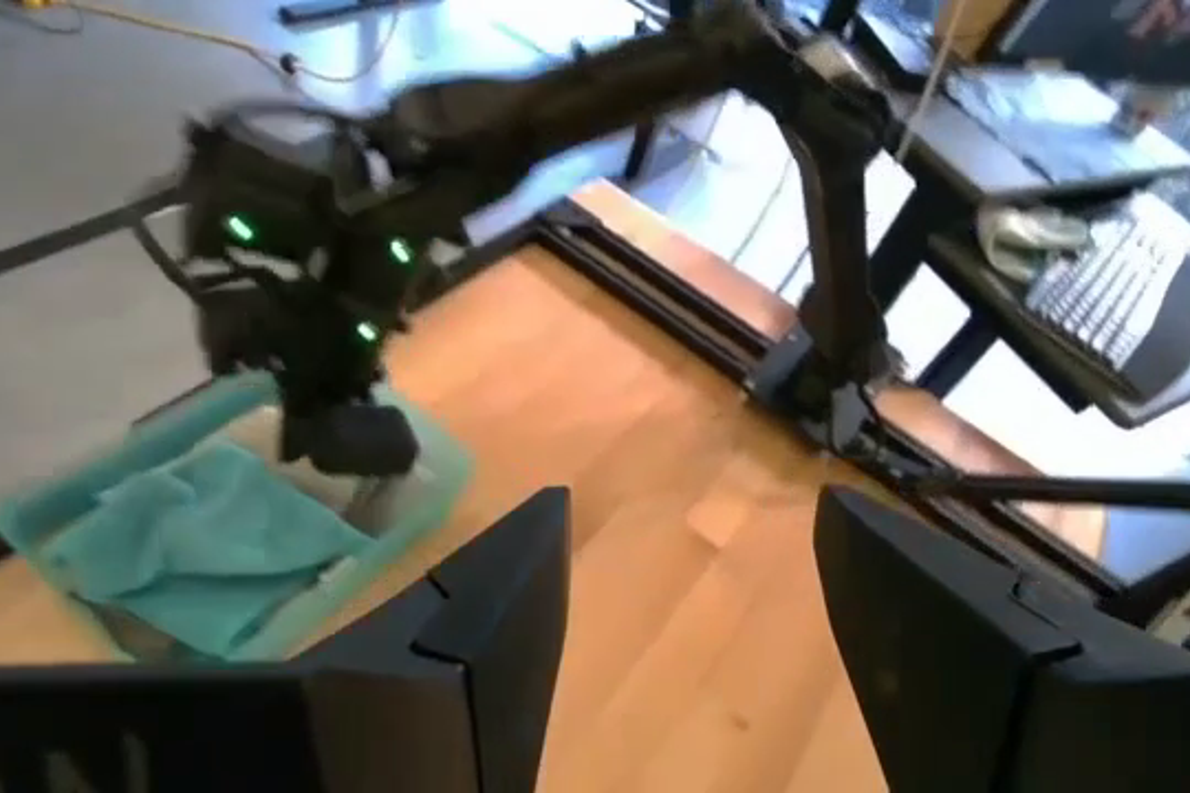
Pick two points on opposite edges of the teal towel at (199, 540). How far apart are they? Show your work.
True size: about 12.6 cm
Edges: (146, 471), (261, 619)
Apparent size = sqrt((261 - 146)^2 + (619 - 471)^2) = 187 px
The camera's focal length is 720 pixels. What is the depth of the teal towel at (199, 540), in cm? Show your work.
Distance from the camera = focal length * true size / apparent size = 720 * 12.6 / 187 = 48.5 cm
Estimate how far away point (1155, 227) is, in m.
1.146
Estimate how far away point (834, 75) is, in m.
0.436
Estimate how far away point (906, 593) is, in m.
0.076
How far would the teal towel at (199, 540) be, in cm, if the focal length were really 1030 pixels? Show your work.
Distance from the camera = focal length * true size / apparent size = 1030 * 12.6 / 187 = 69.4 cm
